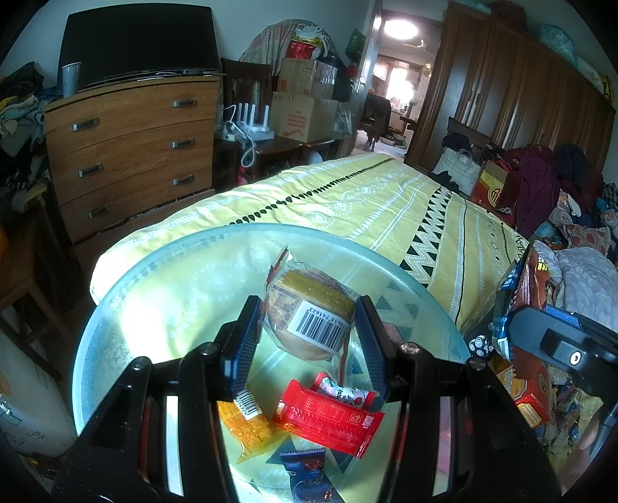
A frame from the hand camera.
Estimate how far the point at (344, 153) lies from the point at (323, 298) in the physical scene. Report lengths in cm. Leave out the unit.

237.7

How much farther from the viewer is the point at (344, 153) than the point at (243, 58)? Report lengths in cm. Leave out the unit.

106.0

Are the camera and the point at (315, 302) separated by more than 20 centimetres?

Nope

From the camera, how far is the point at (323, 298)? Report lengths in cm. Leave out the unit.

10.8

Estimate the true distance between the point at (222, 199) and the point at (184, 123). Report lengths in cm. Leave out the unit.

61.5

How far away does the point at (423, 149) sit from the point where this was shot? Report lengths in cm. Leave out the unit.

184.7

